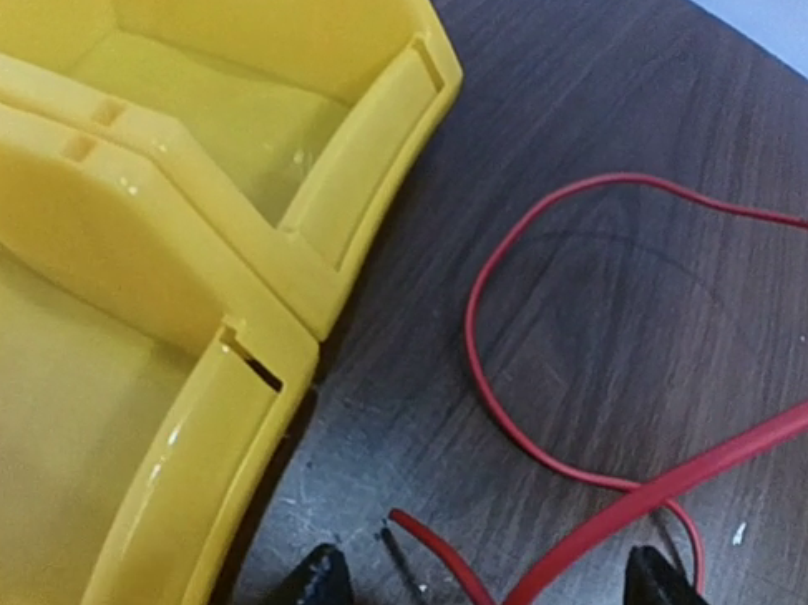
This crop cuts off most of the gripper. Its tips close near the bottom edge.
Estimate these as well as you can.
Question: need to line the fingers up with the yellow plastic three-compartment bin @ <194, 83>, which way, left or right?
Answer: left

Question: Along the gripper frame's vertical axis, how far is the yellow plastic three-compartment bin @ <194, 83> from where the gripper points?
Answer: 8.1 cm up

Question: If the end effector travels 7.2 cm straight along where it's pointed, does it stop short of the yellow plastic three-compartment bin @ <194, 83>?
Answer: yes

